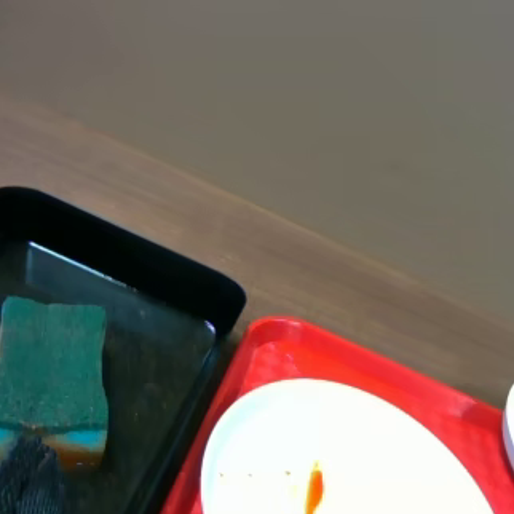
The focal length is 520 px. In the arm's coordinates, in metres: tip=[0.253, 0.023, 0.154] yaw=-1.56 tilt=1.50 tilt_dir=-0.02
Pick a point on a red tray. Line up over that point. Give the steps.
Red tray: at (289, 350)
Going straight down, the gripper lands: below the image
Offset right in the image ≈ 0.049 m
Offset up in the image ≈ 0.262 m
Image right, in the arm's axes = (cos(yaw), sin(yaw)) = (cos(-1.56), sin(-1.56)) = (0.011, -1.000)
Image up, in the arm's axes = (-sin(yaw), cos(yaw)) = (1.000, 0.011)
Move = offset right × image right + offset up × image up = 0.049 × (0.011, -1.000) + 0.262 × (1.000, 0.011) = (0.263, -0.046) m
New position = tip + move = (0.253, 0.023) + (0.263, -0.046) = (0.516, -0.023) m
Distance to move = √(0.263² + (-0.046)²) = 0.267 m
Lined up before the move (within 0.02 m)? 0.267 ≥ 0.02, so no
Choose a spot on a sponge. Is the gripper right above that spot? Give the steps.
Sponge: at (43, 401)
Going straight down, the gripper lands: below the image
Offset right in the image ≈ -0.082 m
Offset up in the image ≈ 0.120 m
Image right, in the arm's axes = (cos(yaw), sin(yaw)) = (cos(-1.56), sin(-1.56)) = (0.011, -1.000)
Image up, in the arm's axes = (-sin(yaw), cos(yaw)) = (1.000, 0.011)
Move = offset right × image right + offset up × image up = -0.082 × (0.011, -1.000) + 0.120 × (1.000, 0.011) = (0.119, 0.083) m
New position = tip + move = (0.253, 0.023) + (0.119, 0.083) = (0.372, 0.106) m
Distance to move = √(0.119² + 0.083²) = 0.145 m
Lined up (within 0.02 m)? 0.145 ≥ 0.02, so no
